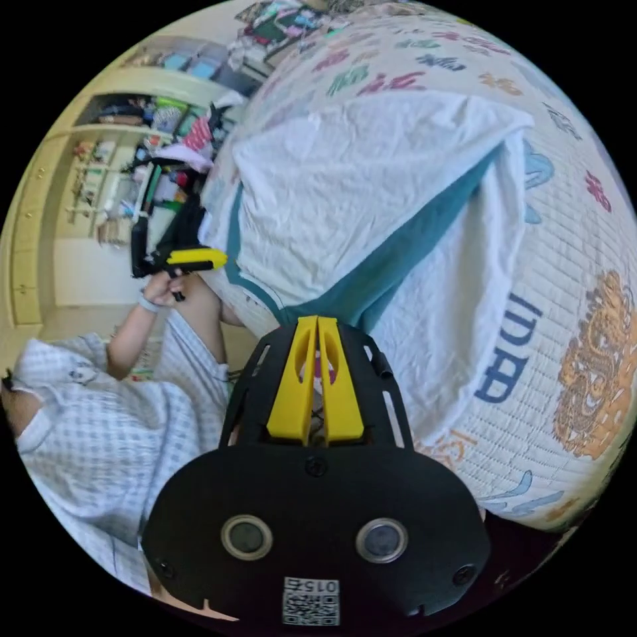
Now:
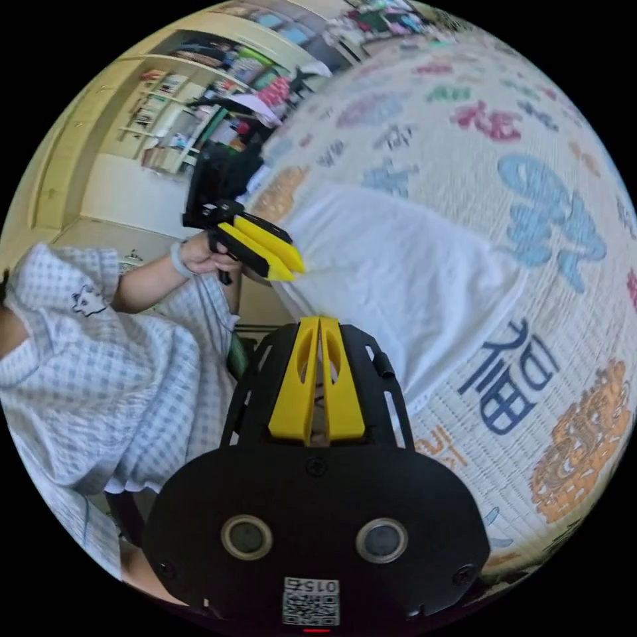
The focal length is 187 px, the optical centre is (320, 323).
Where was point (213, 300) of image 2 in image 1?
[197, 355]
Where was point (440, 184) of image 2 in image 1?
[360, 178]
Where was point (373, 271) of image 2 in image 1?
[323, 286]
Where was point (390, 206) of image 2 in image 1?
[321, 217]
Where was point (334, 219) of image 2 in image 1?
[277, 248]
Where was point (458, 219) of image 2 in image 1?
[385, 206]
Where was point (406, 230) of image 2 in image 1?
[340, 236]
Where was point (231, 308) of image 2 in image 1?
[217, 358]
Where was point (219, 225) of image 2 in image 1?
moved
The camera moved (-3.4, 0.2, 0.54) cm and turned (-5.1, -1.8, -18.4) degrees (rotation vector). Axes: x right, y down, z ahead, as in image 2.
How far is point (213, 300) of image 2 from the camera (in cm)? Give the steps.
In image 1: (197, 355)
Lens distortion: too large to triangulate
Estimated depth ≈ 40.1 cm
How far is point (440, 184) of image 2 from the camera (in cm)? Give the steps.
In image 1: (360, 178)
Lens distortion: too large to triangulate
Estimated depth ≈ 15.4 cm
